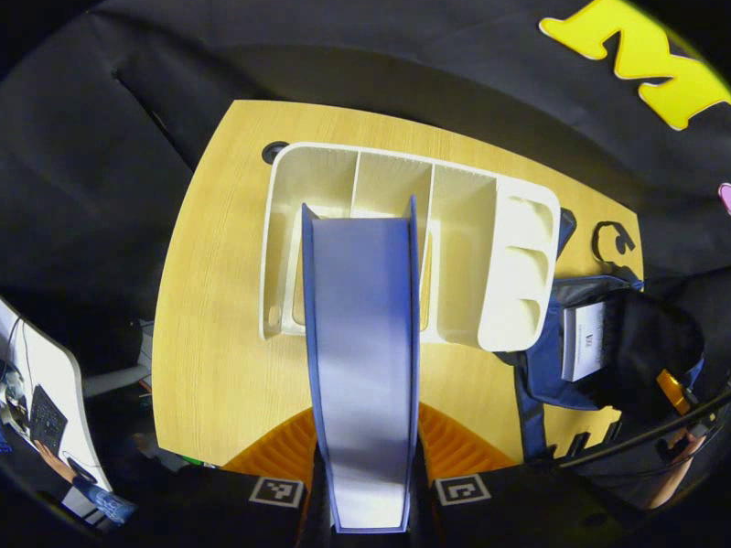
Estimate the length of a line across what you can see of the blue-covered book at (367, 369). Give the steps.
Real size ≈ 3.8 cm
Endpoints: (309, 372), (418, 368)
Apparent size = √((418 − 309)² + (372 − 368)²) = 109 px
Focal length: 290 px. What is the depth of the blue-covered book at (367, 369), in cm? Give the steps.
Distance from the camera = focal length × real size / apparent size = 290 × 3.8 / 109 = 10.1 cm
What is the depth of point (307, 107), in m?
0.444
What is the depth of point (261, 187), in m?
0.417
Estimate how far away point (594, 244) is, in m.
0.522
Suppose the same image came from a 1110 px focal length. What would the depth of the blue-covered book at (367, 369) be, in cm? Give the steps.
Distance from the camera = focal length × real size / apparent size = 1110 × 3.8 / 109 = 38.7 cm
